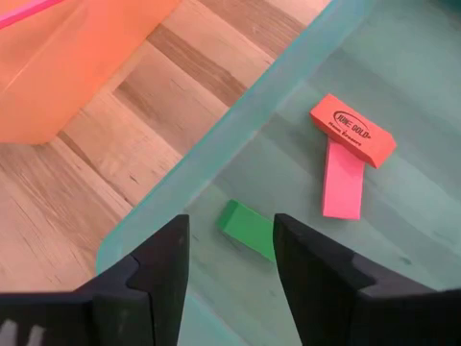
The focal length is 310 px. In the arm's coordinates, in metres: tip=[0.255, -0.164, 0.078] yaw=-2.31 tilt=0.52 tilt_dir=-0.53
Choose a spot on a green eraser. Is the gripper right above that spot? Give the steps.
Green eraser: pixel (247, 229)
Spot straight below the gripper: (238, 224)
Offset right in the picture ≈ 0.006 m
Offset up in the picture ≈ -0.003 m
Picture right, in the arm's axes = (cos(yaw), sin(yaw)) = (cos(-2.31), sin(-2.31)) = (-0.674, -0.739)
Picture up, in the arm's axes = (-sin(yaw), cos(yaw)) = (0.739, -0.674)
Move = offset right × picture right + offset up × picture up = 0.006 × (-0.674, -0.739) + (-0.003) × (0.739, -0.674) = (-0.006, -0.002) m
Target = tip + move = (0.255, -0.164) + (-0.006, -0.002) = (0.249, -0.166) m
Length of the move = √((-0.006)² + (-0.002)²) = 0.006 m
Lined up (within 0.02 m)? 0.006 < 0.02, so yes
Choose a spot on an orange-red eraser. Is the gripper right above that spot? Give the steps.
Orange-red eraser: pixel (351, 129)
Spot straight below the gripper: (238, 224)
Offset right in the picture ≈ 0.067 m
Offset up in the picture ≈ 0.056 m
Picture right, in the arm's axes = (cos(yaw), sin(yaw)) = (cos(-2.31), sin(-2.31)) = (-0.674, -0.739)
Picture up, in the arm's axes = (-sin(yaw), cos(yaw)) = (0.739, -0.674)
Move = offset right × picture right + offset up × picture up = 0.067 × (-0.674, -0.739) + 0.056 × (0.739, -0.674) = (-0.004, -0.087) m
Target = tip + move = (0.255, -0.164) + (-0.004, -0.087) = (0.251, -0.251) m
Length of the move = √((-0.004)² + (-0.087)²) = 0.087 m
Lined up (within 0.02 m)? 0.087 ≥ 0.02, so no
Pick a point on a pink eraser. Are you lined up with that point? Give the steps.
Pink eraser: pixel (342, 181)
Spot straight below the gripper: (238, 224)
Offset right in the picture ≈ 0.062 m
Offset up in the picture ≈ 0.025 m
Picture right, in the arm's axes = (cos(yaw), sin(yaw)) = (cos(-2.31), sin(-2.31)) = (-0.674, -0.739)
Picture up, in the arm's axes = (-sin(yaw), cos(yaw)) = (0.739, -0.674)
Move = offset right × picture right + offset up × picture up = 0.062 × (-0.674, -0.739) + 0.025 × (0.739, -0.674) = (-0.023, -0.063) m
Target = tip + move = (0.255, -0.164) + (-0.023, -0.063) = (0.232, -0.227) m
Length of the move = √((-0.023)² + (-0.063)²) = 0.067 m
Lined up (within 0.02 m)? 0.067 ≥ 0.02, so no
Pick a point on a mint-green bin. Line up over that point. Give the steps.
Mint-green bin: pixel (430, 114)
Spot straight below the gripper: (238, 224)
Offset right in the picture ≈ 0.120 m
Offset up in the picture ≈ 0.067 m
Picture right, in the arm's axes = (cos(yaw), sin(yaw)) = (cos(-2.31), sin(-2.31)) = (-0.674, -0.739)
Picture up, in the arm's axes = (-sin(yaw), cos(yaw)) = (0.739, -0.674)
Move = offset right × picture right + offset up × picture up = 0.120 × (-0.674, -0.739) + 0.067 × (0.739, -0.674) = (-0.031, -0.134) m
Target = tip + move = (0.255, -0.164) + (-0.031, -0.134) = (0.224, -0.298) m
Length of the move = √((-0.031)² + (-0.134)²) = 0.138 m
Lined up already (within 0.02 m)? 0.138 ≥ 0.02, so no
